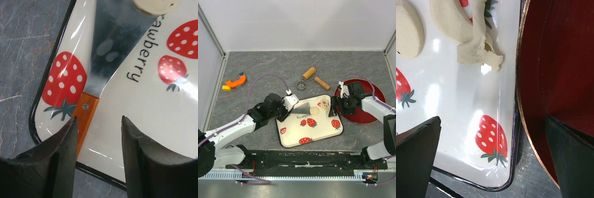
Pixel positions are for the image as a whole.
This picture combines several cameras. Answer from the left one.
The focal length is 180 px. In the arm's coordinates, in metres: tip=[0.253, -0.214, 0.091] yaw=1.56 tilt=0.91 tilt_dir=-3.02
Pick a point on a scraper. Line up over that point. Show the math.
Scraper: at (110, 41)
Spot straight below the gripper: (111, 115)
Gap right in the picture ≈ 0.000 m
Gap up in the picture ≈ 0.092 m
Picture right, in the arm's axes = (cos(yaw), sin(yaw)) = (cos(1.56), sin(1.56)) = (0.011, 1.000)
Picture up, in the arm's axes = (-sin(yaw), cos(yaw)) = (-1.000, 0.011)
Move = gap right × picture right + gap up × picture up = 0.000 × (0.011, 1.000) + 0.092 × (-1.000, 0.011) = (-0.092, 0.001) m
Target = tip + move = (0.253, -0.214) + (-0.092, 0.001) = (0.161, -0.213) m
Length of the move = √((-0.092)² + 0.001²) = 0.092 m
Lined up before moving (within 0.02 m)? 0.092 ≥ 0.02, so no
